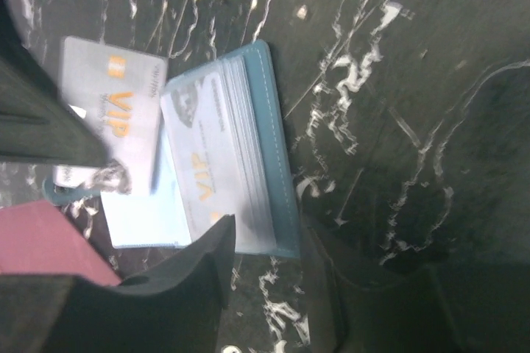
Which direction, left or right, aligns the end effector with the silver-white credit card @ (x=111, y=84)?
Left

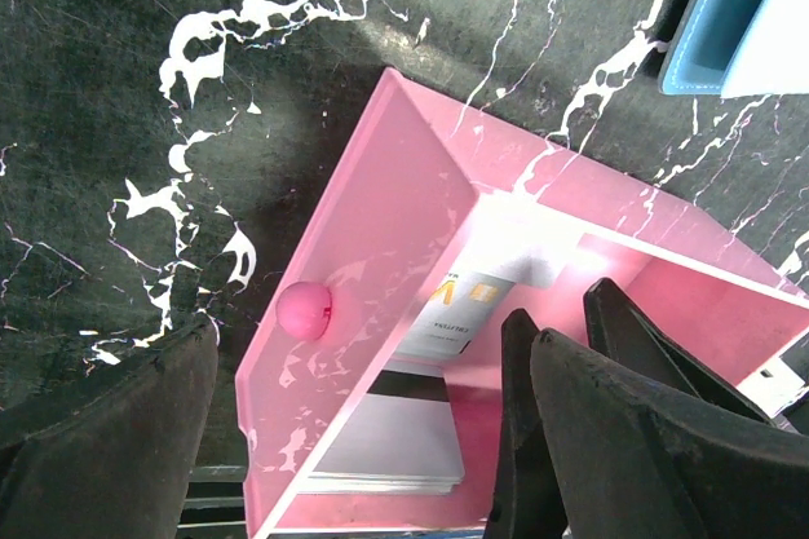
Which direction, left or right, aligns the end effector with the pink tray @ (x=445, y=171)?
Right

